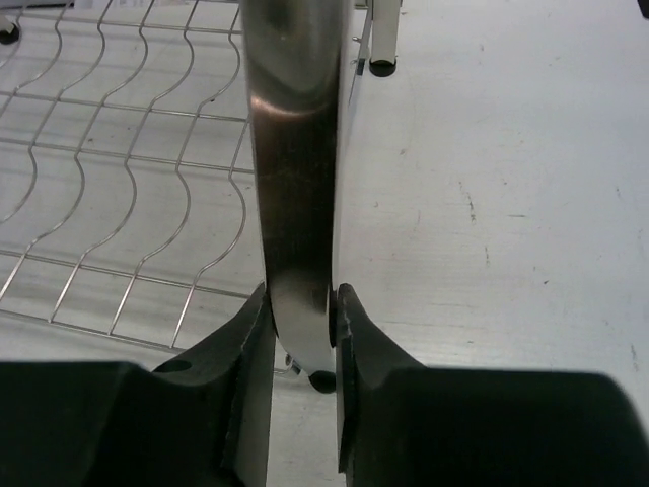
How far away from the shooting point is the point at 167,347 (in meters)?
0.26

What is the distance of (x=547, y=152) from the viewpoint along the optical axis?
0.986ft

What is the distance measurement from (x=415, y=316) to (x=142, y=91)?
305 mm

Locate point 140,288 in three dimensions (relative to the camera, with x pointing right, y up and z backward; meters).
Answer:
(-0.132, -0.028, -0.282)

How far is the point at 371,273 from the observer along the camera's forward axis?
0.27 meters

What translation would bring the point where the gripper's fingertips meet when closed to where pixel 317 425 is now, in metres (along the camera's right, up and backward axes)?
(0.002, -0.090, -0.089)

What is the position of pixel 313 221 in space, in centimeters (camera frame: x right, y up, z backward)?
(-0.3, 0.7, -10.0)

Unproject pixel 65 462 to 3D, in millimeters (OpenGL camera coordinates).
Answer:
(-23, -19, -35)

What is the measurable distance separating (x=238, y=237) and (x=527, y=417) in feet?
0.89

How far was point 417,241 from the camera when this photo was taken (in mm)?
280

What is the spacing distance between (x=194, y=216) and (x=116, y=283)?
7.3 centimetres

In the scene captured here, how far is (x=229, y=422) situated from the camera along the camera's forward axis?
0.264 ft

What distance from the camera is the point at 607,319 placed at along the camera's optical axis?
0.818ft

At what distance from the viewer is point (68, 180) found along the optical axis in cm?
32.3

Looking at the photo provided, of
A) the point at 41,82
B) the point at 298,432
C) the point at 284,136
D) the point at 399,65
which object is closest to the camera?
the point at 284,136

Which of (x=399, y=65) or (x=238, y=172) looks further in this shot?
(x=399, y=65)

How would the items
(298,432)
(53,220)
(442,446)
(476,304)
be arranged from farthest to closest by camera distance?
(53,220) → (476,304) → (298,432) → (442,446)

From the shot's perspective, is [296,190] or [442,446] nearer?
[442,446]

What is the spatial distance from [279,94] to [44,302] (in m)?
0.29

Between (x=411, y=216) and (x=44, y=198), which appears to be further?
(x=44, y=198)

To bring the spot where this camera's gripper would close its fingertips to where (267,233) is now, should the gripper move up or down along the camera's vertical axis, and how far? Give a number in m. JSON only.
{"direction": "up", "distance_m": 0.021}

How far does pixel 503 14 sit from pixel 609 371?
421 mm

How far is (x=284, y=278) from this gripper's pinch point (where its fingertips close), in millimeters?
36

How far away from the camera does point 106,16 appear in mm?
397

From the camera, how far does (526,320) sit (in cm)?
25.3

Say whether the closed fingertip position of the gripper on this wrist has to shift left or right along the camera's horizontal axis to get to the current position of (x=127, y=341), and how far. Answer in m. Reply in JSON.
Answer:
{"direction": "left", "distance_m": 0.127}

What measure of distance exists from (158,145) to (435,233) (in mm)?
235
